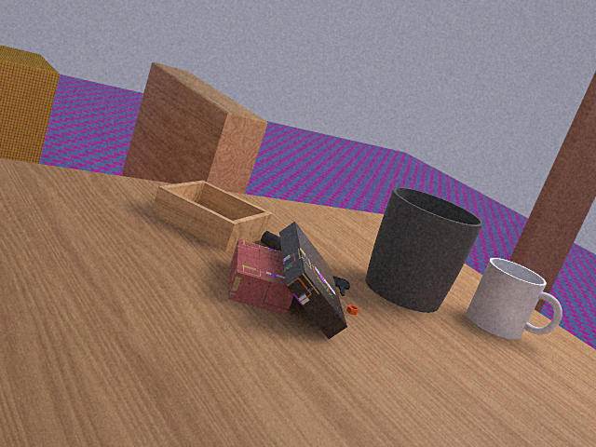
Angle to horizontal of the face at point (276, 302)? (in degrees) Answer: 90
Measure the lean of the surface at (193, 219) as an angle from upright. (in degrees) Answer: 0
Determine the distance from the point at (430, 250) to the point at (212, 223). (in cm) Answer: 27.8
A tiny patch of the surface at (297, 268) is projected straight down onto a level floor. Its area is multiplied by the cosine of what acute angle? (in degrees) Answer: 54
